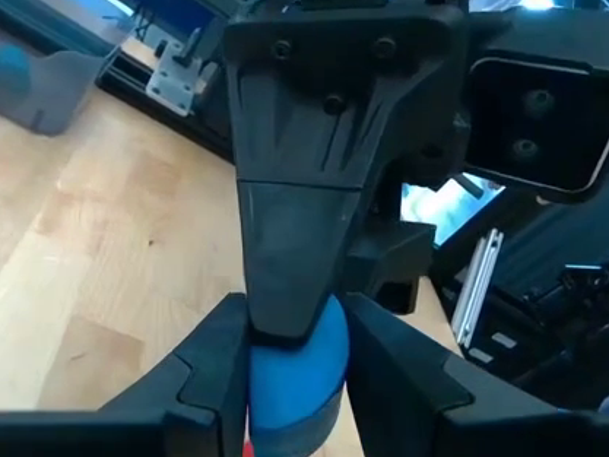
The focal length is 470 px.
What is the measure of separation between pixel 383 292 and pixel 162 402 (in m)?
0.161

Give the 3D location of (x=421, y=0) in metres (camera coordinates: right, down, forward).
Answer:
(0.027, -0.054, 0.117)

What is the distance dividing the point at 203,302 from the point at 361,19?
275 mm

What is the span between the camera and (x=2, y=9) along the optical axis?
403 millimetres

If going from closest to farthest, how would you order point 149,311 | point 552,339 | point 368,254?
1. point 368,254
2. point 149,311
3. point 552,339

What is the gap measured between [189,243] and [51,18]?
268mm

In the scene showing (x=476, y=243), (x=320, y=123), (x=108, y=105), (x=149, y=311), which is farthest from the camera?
(x=476, y=243)

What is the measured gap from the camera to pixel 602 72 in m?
0.146

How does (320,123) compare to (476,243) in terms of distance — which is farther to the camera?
(476,243)

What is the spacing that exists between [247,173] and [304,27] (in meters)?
0.038

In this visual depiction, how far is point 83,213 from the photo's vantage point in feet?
1.086

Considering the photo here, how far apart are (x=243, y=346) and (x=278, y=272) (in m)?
0.020

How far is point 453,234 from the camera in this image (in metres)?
0.659

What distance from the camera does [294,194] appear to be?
10.7cm

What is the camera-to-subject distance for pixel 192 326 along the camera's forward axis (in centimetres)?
32.5

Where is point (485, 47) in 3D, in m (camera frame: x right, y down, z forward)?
(0.058, -0.058, 0.162)

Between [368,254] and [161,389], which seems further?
[368,254]

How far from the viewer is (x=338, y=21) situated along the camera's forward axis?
0.370ft

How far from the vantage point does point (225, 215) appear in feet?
1.489

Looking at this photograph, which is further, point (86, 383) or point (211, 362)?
point (86, 383)

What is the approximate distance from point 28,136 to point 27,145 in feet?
0.043

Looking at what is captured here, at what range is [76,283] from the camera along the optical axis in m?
0.284

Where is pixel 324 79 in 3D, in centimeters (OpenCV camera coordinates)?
(0.5, -3.7, 12.2)
